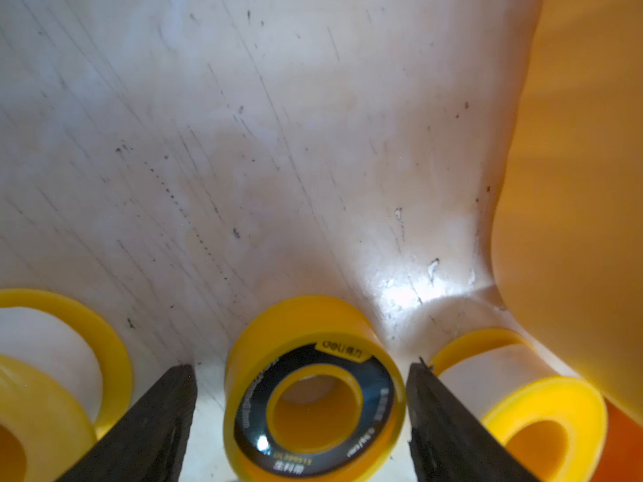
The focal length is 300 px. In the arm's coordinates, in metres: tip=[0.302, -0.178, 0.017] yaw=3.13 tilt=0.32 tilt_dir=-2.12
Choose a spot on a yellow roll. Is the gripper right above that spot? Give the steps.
Yellow roll: at (541, 410)
Where the gripper would land: (291, 375)
Gap right in the image ≈ 0.072 m
Gap up in the image ≈ -0.003 m
Image right, in the arm's axes = (cos(yaw), sin(yaw)) = (cos(3.13), sin(3.13)) = (-1.000, 0.012)
Image up, in the arm's axes = (-sin(yaw), cos(yaw)) = (-0.012, -1.000)
Move = gap right × image right + gap up × image up = 0.072 × (-1.000, 0.012) + (-0.003) × (-0.012, -1.000) = (-0.072, 0.004) m
Goal = tip + move = (0.302, -0.178) + (-0.072, 0.004) = (0.230, -0.174) m
Length of the move = √((-0.072)² + 0.004²) = 0.072 m
Lined up (within 0.02 m)? 0.072 ≥ 0.02, so no
